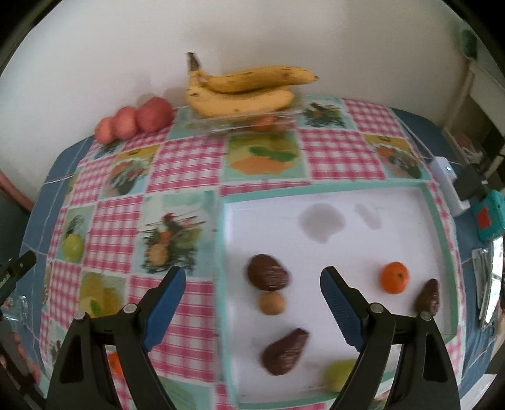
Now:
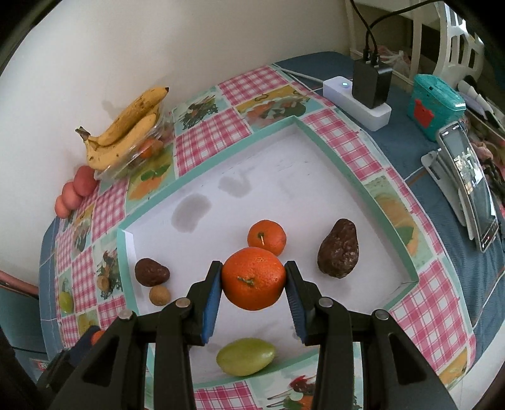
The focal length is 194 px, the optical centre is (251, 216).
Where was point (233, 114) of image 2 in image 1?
[362, 140]
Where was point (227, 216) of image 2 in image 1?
[360, 243]
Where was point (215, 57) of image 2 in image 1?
[352, 74]
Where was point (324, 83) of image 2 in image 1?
[435, 158]
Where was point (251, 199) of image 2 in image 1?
[380, 236]
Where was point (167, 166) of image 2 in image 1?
[293, 156]
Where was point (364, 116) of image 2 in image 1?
[454, 203]
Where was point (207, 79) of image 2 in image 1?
[334, 88]
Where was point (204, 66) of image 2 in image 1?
[339, 75]
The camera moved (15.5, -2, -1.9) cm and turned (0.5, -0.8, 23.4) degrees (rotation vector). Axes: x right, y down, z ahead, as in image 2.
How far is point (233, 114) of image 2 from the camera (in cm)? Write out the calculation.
Same point in image 1: (362, 140)
Lens distortion: too large to triangulate
Depth by eye: about 29.1 cm
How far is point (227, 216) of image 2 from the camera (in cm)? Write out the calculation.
Same point in image 1: (360, 243)
Lens distortion: too large to triangulate
Depth by eye: about 21.1 cm
